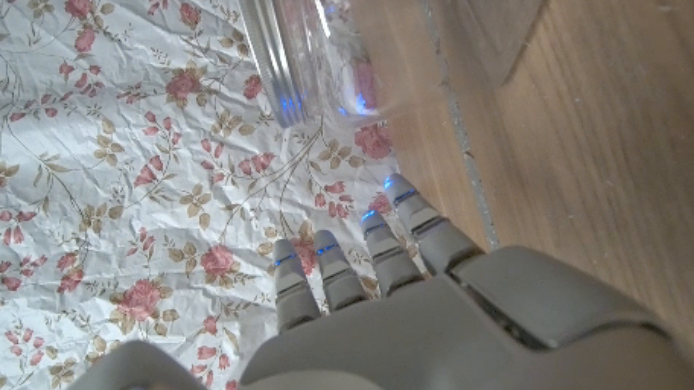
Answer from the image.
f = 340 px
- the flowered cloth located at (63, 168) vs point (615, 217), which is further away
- The flowered cloth located at (63, 168) is further.
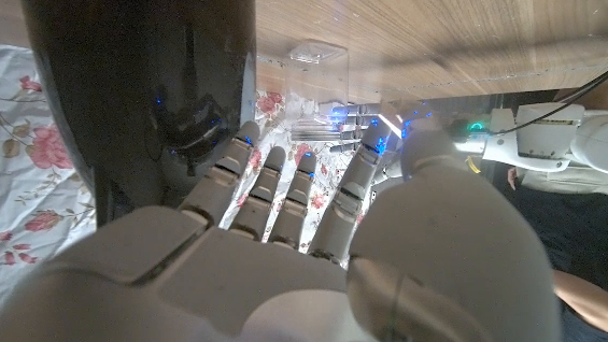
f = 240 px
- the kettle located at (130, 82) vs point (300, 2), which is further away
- Point (300, 2) is further.
